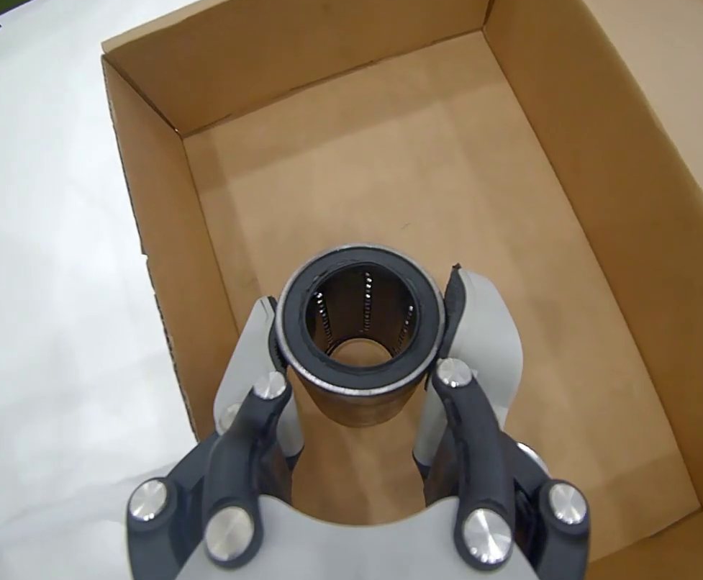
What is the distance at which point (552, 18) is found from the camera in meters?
0.154

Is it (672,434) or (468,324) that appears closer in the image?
(468,324)

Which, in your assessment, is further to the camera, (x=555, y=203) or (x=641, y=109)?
(x=555, y=203)

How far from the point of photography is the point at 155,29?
15.5 centimetres

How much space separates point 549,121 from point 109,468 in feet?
1.023

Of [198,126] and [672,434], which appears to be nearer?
[672,434]

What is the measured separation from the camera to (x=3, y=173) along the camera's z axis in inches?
9.28

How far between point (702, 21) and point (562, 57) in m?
0.118

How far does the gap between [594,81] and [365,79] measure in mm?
127

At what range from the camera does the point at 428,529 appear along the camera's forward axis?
5.7 cm

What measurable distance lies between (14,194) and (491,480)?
320 millimetres

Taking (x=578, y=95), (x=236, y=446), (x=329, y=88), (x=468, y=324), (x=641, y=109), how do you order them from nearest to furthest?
(x=236, y=446) → (x=468, y=324) → (x=641, y=109) → (x=578, y=95) → (x=329, y=88)

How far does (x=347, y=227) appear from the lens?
196 millimetres

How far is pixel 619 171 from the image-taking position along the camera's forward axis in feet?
0.483

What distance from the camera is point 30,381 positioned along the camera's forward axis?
20.8 centimetres

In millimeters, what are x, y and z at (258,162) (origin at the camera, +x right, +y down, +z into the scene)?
(-56, -76, 209)

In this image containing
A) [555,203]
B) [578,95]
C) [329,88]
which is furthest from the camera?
[329,88]

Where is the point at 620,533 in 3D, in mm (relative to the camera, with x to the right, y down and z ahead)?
(136, 124, 154)

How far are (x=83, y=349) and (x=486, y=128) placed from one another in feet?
0.890

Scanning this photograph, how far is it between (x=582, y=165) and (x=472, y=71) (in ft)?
0.298

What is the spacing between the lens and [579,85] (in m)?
0.153

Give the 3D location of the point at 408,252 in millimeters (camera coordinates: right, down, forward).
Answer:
(30, -21, 190)

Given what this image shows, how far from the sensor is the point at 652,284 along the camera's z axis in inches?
5.82
